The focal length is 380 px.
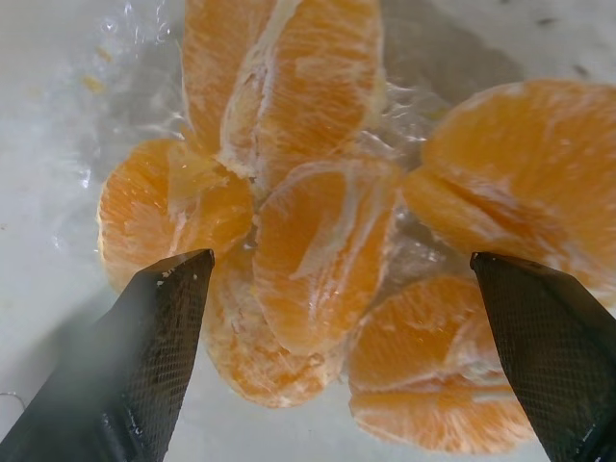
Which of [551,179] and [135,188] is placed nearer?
[551,179]

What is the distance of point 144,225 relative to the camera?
0.360 ft

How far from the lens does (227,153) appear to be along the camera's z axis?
0.099 m

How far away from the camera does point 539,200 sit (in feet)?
0.248

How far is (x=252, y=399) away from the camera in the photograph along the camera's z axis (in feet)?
0.388

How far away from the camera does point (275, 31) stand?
0.086 metres

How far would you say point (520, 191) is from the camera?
76 mm

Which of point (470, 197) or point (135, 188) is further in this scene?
point (135, 188)

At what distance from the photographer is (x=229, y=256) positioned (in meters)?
0.112

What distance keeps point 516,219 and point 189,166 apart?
8.3cm

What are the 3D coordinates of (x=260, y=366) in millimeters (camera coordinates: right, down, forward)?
(-14, 41, 115)

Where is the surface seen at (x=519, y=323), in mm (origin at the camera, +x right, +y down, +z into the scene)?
(46, 20, 80)

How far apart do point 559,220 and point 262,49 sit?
0.075m

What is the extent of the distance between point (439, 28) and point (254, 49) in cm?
4.8

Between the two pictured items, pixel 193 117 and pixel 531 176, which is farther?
pixel 193 117

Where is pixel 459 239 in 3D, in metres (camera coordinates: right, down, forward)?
(0.038, 0.002, 0.093)

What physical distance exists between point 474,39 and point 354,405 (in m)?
0.107

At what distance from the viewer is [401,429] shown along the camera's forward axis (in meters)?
0.110

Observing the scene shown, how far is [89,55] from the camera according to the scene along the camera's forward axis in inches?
5.08

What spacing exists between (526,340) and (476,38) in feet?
0.240

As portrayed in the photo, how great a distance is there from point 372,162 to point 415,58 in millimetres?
34
